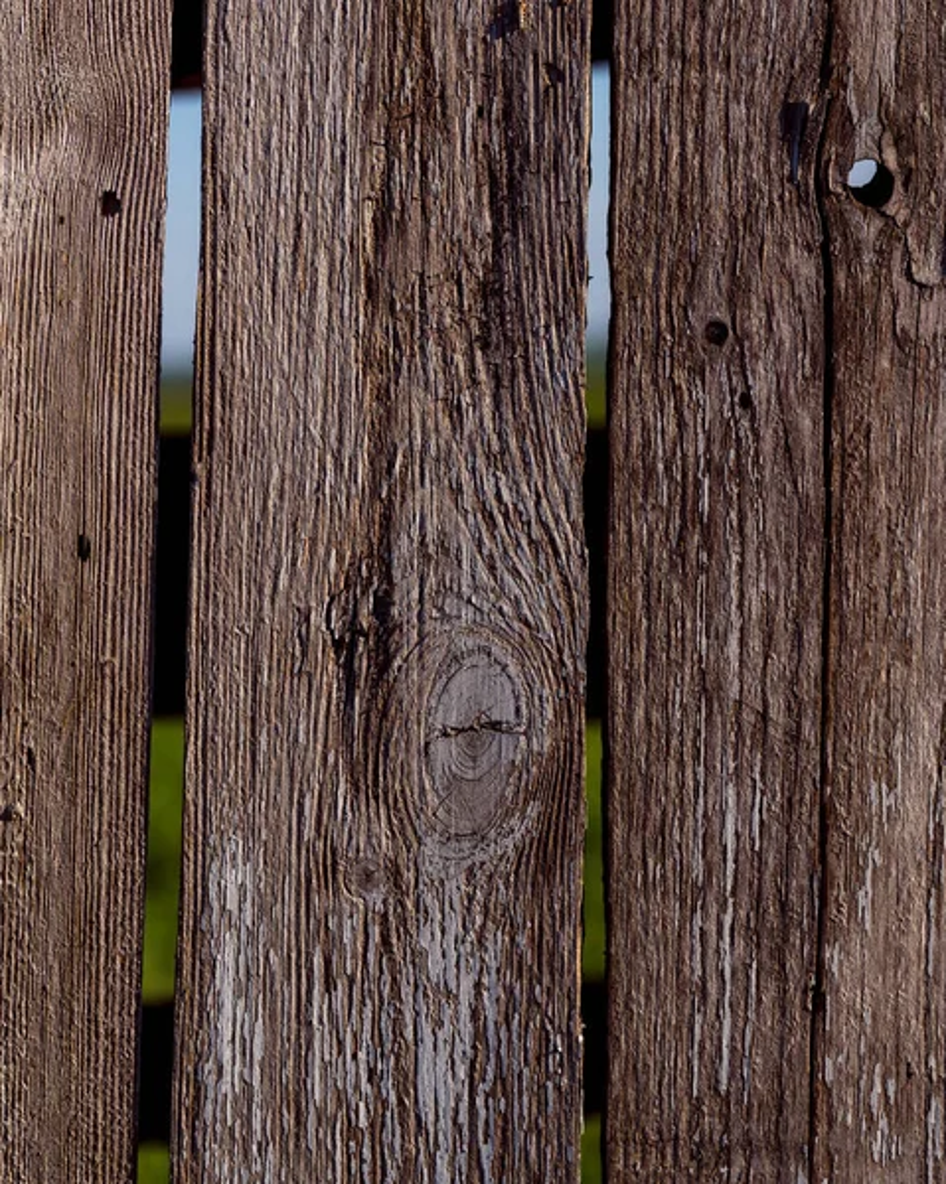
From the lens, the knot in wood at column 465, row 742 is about 63.1 cm away.
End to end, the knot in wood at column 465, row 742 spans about 9.3 cm.
